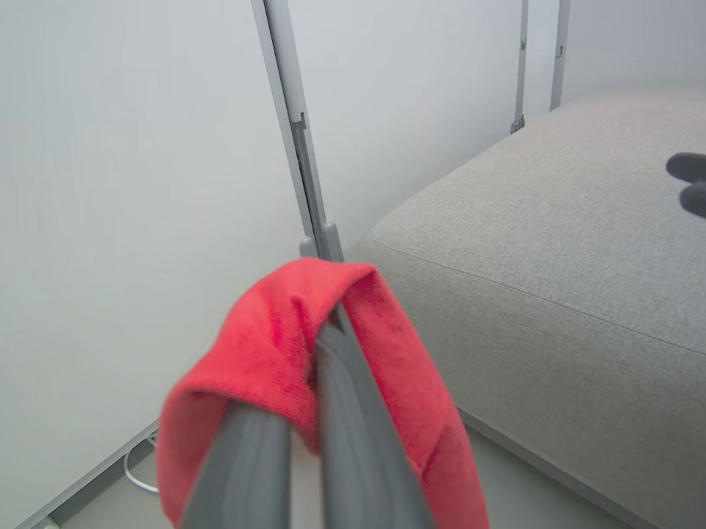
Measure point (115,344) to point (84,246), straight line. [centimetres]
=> 17.2
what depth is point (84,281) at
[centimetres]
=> 48.7
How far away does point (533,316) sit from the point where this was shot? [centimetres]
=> 40.7
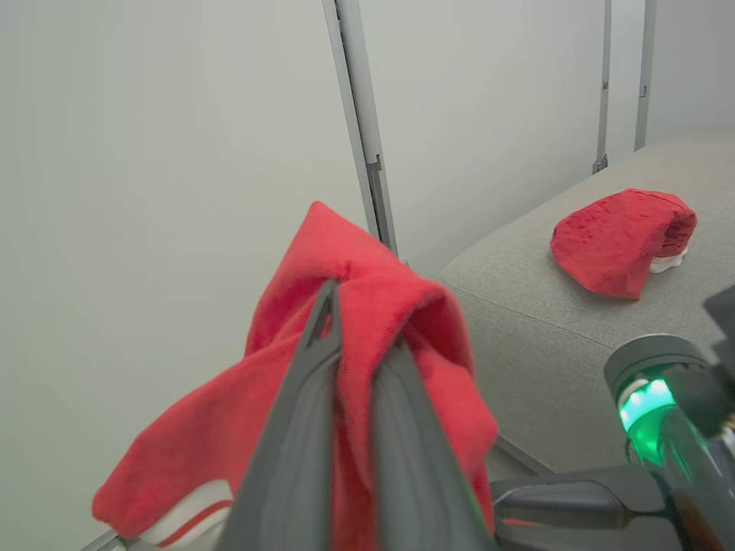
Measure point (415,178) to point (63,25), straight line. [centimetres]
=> 65.3
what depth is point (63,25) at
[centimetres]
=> 42.0
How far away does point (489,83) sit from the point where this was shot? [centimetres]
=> 91.8
